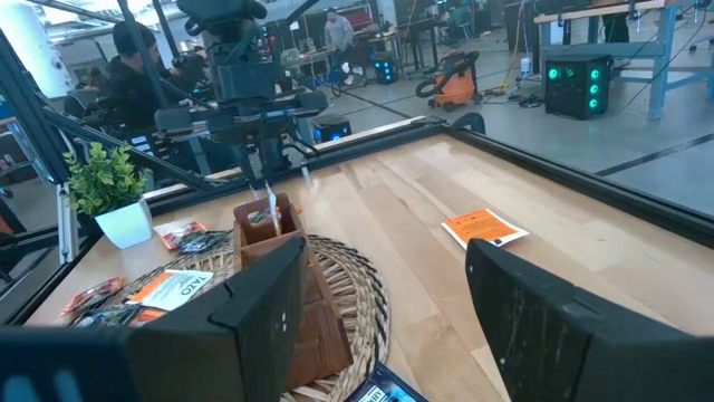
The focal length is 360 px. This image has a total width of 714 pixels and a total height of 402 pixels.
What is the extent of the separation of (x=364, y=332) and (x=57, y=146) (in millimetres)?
620

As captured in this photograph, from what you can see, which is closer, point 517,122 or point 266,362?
point 266,362

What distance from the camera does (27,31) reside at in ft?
9.408

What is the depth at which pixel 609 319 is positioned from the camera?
0.063 metres

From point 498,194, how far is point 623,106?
3.351 metres

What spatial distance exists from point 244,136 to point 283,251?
1.058 feet

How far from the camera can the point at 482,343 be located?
0.282m

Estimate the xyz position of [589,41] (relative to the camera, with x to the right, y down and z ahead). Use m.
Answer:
(2.036, -1.390, 3.153)

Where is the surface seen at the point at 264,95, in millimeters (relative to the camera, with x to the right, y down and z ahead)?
(-94, -108, 374)

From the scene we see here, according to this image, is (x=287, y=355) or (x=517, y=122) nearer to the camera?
(x=287, y=355)

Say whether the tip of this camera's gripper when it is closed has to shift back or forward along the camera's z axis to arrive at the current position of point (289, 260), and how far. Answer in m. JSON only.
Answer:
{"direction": "back", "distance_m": 0.022}

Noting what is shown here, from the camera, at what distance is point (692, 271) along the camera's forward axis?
0.298 meters

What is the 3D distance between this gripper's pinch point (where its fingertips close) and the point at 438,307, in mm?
239

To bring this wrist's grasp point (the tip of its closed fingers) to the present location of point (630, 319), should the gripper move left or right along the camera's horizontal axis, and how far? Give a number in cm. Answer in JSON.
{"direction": "right", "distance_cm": 3.7}

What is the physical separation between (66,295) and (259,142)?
1.193 ft

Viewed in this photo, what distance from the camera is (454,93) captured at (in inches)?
144.39

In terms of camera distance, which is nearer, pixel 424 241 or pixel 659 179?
pixel 424 241

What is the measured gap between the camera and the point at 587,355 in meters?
0.060

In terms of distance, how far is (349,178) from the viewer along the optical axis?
66.4 cm

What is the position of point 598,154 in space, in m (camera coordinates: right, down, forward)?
(1.593, -0.305, 2.380)

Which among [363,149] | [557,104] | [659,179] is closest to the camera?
[363,149]

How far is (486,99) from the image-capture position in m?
3.852

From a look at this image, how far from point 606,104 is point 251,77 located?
3.447m

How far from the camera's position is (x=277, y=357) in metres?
0.079

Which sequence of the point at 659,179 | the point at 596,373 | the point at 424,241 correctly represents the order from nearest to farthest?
the point at 596,373 < the point at 424,241 < the point at 659,179

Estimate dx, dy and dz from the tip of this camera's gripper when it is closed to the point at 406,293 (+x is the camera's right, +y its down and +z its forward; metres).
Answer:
(0.038, 0.071, 0.245)

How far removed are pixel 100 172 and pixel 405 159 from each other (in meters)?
0.500
